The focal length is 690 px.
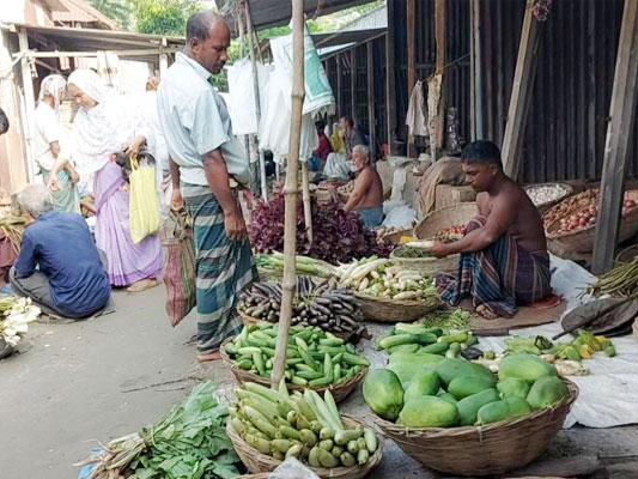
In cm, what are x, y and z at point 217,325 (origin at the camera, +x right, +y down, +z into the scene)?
(-65, 54, 434)

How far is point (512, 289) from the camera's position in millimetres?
4500

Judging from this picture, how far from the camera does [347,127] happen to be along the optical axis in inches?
564

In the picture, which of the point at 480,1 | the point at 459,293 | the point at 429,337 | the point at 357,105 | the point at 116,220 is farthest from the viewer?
the point at 357,105

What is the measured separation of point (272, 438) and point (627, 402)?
167 cm

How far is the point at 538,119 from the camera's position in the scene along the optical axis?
8756mm

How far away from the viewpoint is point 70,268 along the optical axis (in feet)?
19.0

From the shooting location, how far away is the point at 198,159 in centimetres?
403

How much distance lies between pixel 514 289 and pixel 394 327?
92cm

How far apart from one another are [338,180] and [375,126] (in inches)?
147

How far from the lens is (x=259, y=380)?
3066 mm

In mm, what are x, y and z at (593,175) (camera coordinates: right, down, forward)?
(3493, -816, 8845)

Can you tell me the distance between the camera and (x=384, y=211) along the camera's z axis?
31.5 feet

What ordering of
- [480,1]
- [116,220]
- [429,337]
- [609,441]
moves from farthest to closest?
1. [480,1]
2. [116,220]
3. [429,337]
4. [609,441]

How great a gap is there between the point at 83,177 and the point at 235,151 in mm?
4649

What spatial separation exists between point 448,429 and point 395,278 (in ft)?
7.98

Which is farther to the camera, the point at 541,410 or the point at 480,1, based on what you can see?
the point at 480,1

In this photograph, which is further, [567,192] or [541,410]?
[567,192]

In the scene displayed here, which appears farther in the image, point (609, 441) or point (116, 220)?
point (116, 220)

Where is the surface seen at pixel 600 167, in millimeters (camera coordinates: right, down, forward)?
(3568, -919, 8808)

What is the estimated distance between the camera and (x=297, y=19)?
2.48 m

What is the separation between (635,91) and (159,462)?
392cm

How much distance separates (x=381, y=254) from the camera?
6.06 m
